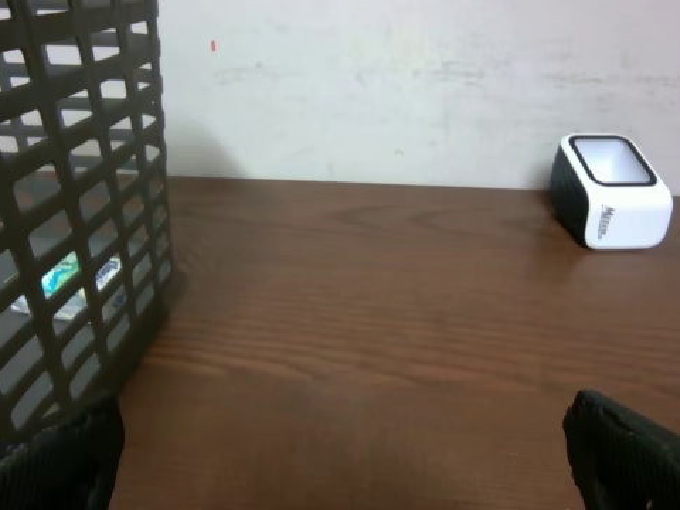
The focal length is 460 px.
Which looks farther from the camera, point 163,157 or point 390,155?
point 390,155

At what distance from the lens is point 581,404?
0.286 feet

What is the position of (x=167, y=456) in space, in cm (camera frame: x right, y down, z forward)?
(-10.1, 11.9, 27.0)

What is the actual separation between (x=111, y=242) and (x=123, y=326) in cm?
6.6

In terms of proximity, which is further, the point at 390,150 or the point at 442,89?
the point at 390,150

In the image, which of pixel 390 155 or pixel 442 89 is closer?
pixel 442 89

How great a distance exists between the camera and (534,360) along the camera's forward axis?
1.112 ft

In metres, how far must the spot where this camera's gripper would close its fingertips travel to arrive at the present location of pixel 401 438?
0.207

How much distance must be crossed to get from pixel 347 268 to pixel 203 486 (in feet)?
0.769

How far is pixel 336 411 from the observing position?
0.298 metres

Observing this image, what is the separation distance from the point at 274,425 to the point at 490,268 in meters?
0.260

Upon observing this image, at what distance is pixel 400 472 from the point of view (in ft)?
0.864

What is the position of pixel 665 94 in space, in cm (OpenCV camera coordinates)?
(37.8, -18.7, 52.7)

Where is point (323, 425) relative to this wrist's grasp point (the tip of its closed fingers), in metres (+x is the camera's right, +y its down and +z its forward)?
(-0.010, 0.074, 0.195)

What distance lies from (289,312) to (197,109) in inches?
13.25

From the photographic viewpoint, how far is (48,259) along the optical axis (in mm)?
208

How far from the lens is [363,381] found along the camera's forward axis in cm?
32.1

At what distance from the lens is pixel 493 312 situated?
386 mm

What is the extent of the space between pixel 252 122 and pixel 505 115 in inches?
12.30

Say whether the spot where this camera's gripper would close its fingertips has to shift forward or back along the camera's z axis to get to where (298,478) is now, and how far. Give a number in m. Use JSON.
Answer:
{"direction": "forward", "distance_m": 0.164}

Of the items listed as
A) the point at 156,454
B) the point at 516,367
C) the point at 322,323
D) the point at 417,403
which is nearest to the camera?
the point at 156,454

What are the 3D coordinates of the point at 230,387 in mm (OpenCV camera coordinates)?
(-75, 91, 315)

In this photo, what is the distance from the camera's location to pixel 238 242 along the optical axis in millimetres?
477

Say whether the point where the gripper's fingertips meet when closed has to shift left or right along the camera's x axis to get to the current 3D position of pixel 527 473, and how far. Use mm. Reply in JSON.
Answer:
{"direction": "right", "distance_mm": 109}

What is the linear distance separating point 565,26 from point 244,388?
503 millimetres

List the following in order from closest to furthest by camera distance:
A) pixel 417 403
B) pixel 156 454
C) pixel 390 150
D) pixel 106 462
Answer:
pixel 106 462
pixel 156 454
pixel 417 403
pixel 390 150

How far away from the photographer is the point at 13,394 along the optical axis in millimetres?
196
